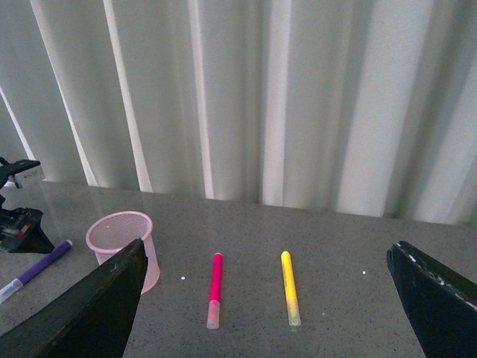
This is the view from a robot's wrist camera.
fingertips to the pink cup at pixel [119, 236] along approach axis = 27.2 centimeters
lateral gap to the pink cup at pixel [119, 236] = Left by 19.0 centimeters
